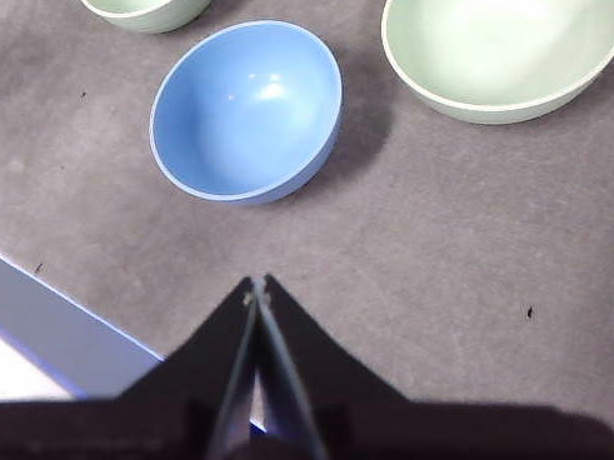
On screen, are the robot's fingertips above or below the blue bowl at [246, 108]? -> below
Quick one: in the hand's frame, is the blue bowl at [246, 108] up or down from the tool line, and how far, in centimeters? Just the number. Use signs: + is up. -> -3.2
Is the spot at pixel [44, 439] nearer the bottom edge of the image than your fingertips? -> yes
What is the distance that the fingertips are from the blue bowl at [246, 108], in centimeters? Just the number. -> 31.3
